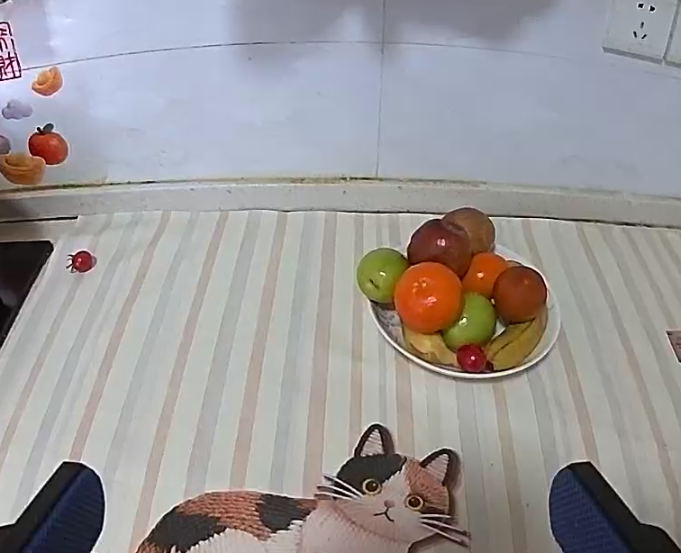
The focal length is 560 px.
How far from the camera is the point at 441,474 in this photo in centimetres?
45.9

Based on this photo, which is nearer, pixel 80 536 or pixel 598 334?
pixel 80 536

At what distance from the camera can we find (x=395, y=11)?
0.562 metres

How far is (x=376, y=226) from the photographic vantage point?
2.347ft

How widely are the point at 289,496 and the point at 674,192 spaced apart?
2.231 feet

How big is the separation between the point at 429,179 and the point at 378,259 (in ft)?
0.717

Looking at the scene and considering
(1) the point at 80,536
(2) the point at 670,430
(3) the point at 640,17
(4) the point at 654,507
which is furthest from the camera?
(3) the point at 640,17

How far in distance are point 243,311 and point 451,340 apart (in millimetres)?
230

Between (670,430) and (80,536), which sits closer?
(80,536)

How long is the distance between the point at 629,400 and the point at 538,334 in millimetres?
124

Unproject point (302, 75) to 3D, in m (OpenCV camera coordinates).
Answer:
(-0.043, -0.236, 0.617)

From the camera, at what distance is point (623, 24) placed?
0.544 m

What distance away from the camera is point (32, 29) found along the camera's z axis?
55.2 centimetres

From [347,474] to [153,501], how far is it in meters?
0.172

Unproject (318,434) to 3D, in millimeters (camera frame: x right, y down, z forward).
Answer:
(-20, 144, 489)

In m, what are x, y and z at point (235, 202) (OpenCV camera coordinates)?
(-0.140, -0.100, 0.728)

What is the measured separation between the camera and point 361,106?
647mm

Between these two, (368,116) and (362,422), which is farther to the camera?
(368,116)

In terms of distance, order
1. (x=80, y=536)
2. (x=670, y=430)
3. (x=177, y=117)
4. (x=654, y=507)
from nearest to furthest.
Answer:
(x=80, y=536) < (x=654, y=507) < (x=670, y=430) < (x=177, y=117)

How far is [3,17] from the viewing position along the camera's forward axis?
1.755 feet

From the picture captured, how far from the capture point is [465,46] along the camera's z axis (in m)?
0.587

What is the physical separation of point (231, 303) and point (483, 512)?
1.147 feet

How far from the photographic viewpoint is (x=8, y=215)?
2.387 ft
